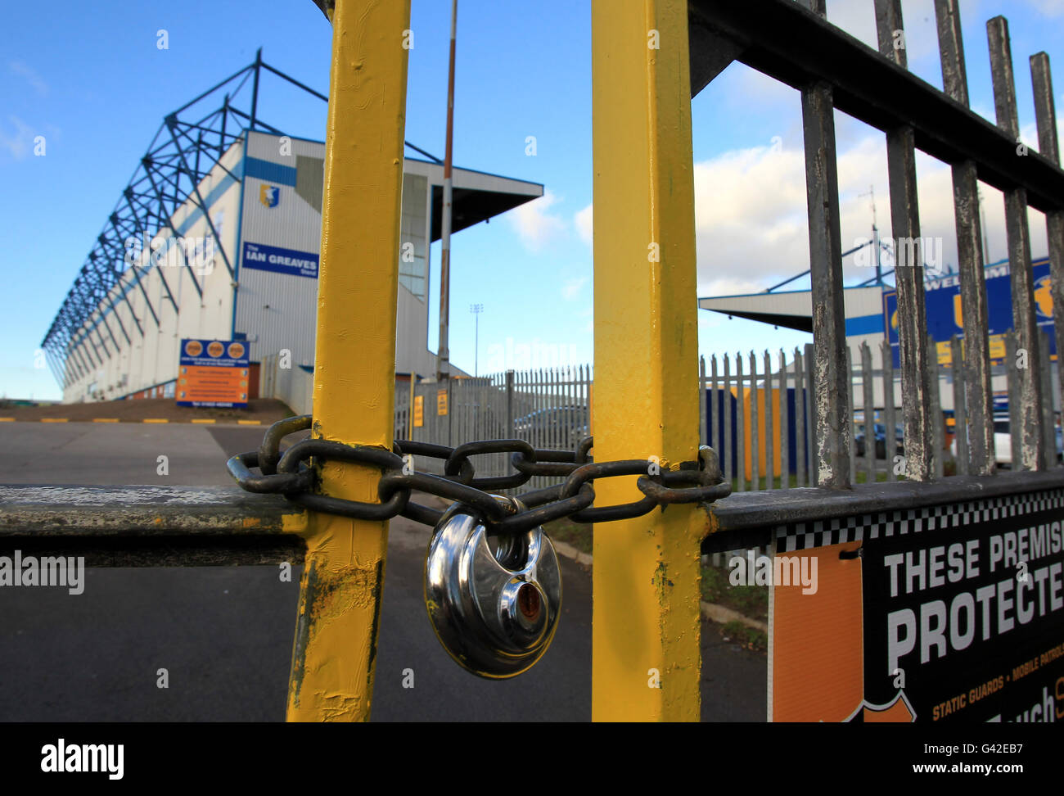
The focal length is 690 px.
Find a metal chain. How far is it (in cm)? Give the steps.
Position in the image: (464, 479)
Edge pixels: (226, 466), (728, 492)
Span in the image = √((728 − 226)² + (492 − 466)²) = 503 px
Actual span ≈ 26.3 cm
Distance = focal length × actual span ÷ span in the image = 690 × 26.3 ÷ 503 = 36.1 cm
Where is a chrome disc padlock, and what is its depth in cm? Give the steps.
Position in the image: (490, 593)
Edge pixels: (463, 504), (514, 676)
Span in the image = √((514 − 463)² + (676 − 504)²) = 179 px
Actual span ≈ 8.9 cm
Distance = focal length × actual span ÷ span in the image = 690 × 8.9 ÷ 179 = 34.3 cm
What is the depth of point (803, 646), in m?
0.462
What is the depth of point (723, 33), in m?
0.475
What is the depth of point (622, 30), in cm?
42.4
